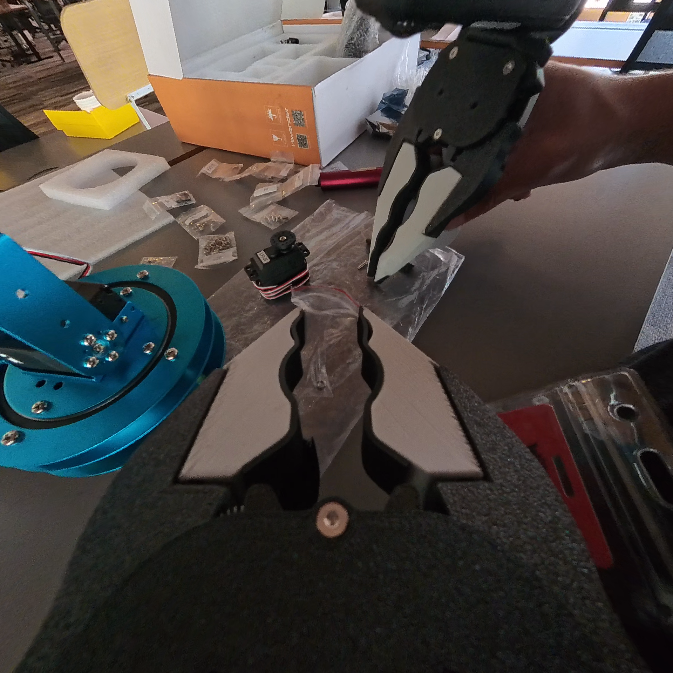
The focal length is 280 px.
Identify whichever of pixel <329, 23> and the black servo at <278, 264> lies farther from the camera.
Pixel <329, 23>.

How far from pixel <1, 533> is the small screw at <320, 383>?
211 millimeters.

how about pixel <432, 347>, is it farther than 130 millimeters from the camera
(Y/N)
Y.

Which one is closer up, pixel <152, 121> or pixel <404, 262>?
Pixel <404, 262>.

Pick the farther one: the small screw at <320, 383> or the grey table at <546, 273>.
The grey table.

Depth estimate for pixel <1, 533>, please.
170 millimeters.

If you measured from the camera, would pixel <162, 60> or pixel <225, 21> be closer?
Pixel <162, 60>.

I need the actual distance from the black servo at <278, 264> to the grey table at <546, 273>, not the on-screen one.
233 millimeters.

